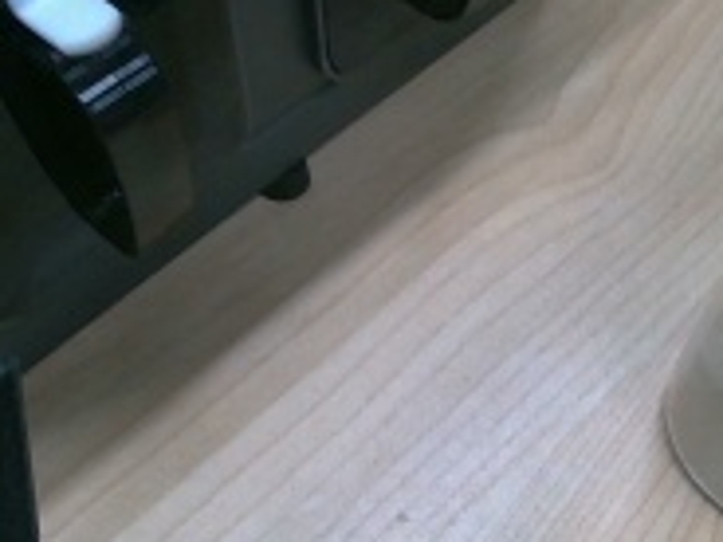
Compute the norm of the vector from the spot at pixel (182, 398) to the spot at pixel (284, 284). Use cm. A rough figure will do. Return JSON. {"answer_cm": 5}
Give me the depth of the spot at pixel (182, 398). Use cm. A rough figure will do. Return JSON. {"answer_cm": 23}
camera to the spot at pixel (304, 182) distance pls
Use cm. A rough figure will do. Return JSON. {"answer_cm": 28}
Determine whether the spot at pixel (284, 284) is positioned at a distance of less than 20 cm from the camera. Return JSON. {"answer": false}
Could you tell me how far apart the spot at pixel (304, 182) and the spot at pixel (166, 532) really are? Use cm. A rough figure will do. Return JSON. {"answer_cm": 12}
